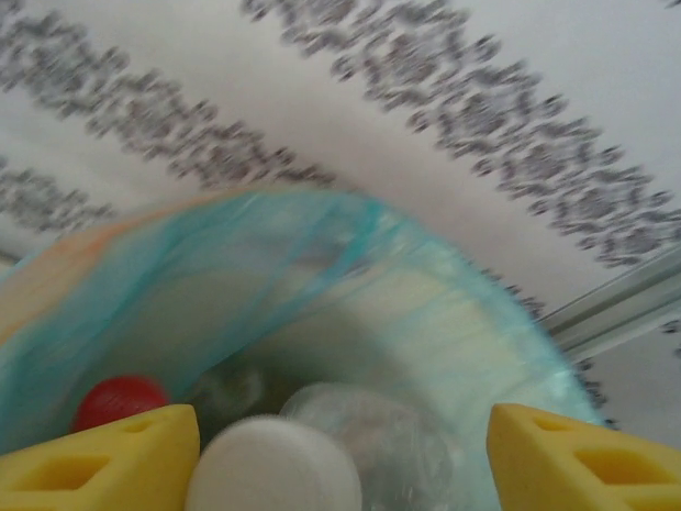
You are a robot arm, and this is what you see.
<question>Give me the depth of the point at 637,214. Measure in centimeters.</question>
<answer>Roughly 32 cm.</answer>
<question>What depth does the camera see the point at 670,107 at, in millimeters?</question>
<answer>Roughly 265 mm.</answer>
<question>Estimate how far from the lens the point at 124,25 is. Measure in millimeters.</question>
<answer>Roughly 252 mm.</answer>
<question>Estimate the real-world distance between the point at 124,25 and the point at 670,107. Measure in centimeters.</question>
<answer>Roughly 33 cm.</answer>
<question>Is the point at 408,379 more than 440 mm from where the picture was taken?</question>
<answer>No.</answer>
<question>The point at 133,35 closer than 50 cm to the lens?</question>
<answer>Yes.</answer>
